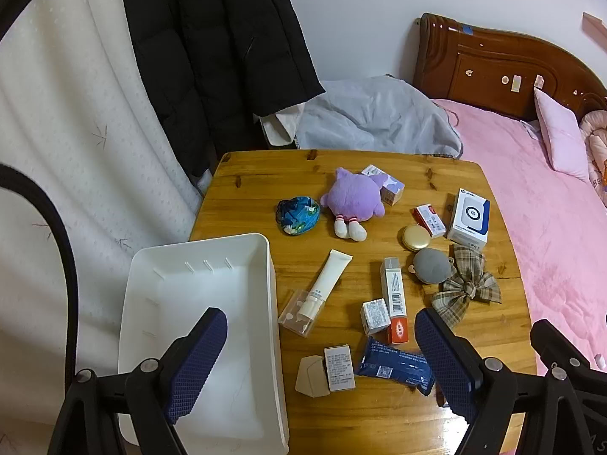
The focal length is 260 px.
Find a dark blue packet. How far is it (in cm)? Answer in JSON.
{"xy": [396, 366], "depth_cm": 30.8}
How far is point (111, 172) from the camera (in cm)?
29.9
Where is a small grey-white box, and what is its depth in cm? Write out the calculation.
Pixel: (375, 316)
Opposite edges: (361, 320), (388, 312)
Size in pixels = √((388 − 361)² + (320 − 312)²) = 28 px
Real size ≈ 3.8 cm
Distance = focal length × real size / size in pixels = 260 × 3.8 / 28 = 35.3 cm
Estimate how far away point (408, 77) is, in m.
0.947
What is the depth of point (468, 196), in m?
0.463
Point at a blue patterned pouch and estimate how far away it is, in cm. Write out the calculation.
Pixel: (298, 215)
Opposite edges: (276, 221), (320, 210)
Size in pixels = √((320 − 276)² + (221 − 210)²) = 45 px
Real size ≈ 8.2 cm
Distance = focal length × real size / size in pixels = 260 × 8.2 / 45 = 47.4 cm
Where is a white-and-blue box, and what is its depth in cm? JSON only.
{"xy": [470, 220], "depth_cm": 43.1}
